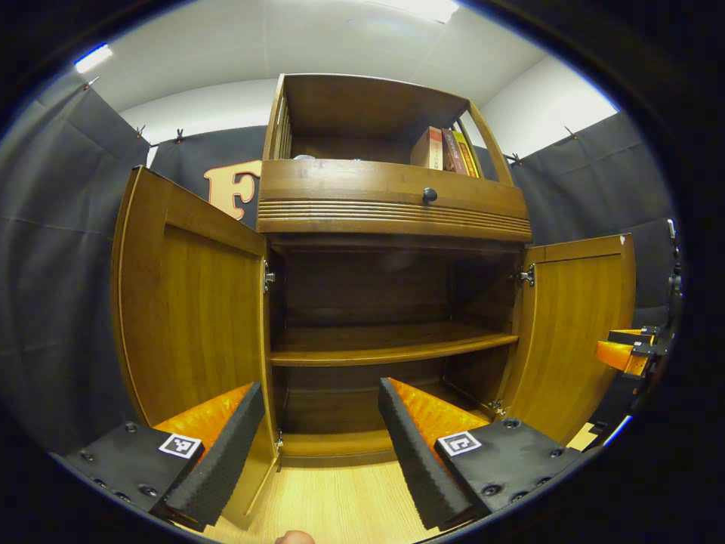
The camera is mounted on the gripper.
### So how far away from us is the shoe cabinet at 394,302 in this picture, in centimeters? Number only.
77.7

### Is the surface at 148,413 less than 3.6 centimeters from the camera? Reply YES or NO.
NO

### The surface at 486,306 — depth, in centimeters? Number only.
62.9

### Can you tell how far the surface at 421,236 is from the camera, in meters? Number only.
0.428

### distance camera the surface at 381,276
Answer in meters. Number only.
0.763

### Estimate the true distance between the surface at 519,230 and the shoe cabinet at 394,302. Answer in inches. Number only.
18.1

